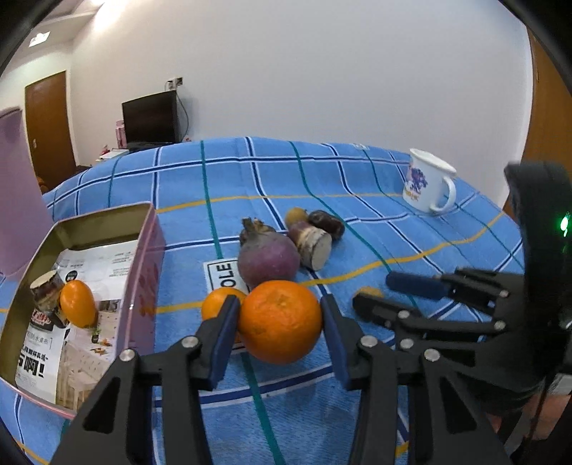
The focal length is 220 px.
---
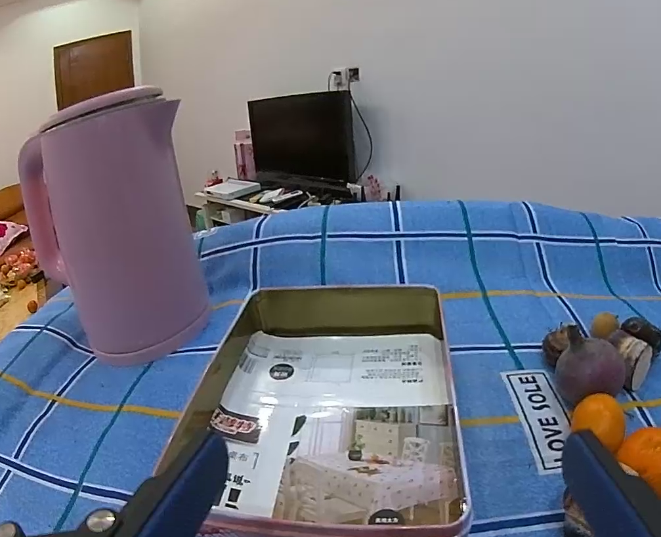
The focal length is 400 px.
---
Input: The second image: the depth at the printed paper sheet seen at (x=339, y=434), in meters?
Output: ~0.231 m
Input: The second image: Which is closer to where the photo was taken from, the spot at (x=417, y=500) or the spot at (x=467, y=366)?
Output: the spot at (x=417, y=500)
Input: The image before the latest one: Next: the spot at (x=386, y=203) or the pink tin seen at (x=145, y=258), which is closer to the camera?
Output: the pink tin seen at (x=145, y=258)
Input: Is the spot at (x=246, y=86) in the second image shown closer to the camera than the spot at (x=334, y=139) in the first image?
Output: no
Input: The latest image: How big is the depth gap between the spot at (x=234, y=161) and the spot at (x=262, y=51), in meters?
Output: ~0.572 m
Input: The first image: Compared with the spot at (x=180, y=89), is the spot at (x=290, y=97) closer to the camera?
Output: yes
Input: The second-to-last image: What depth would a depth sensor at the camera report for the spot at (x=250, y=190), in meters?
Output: ~0.308 m
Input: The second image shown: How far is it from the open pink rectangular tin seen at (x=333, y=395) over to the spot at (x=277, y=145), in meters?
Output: ~2.002 m
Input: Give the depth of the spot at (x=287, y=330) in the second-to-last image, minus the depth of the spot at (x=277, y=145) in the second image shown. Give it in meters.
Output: -2.000 m
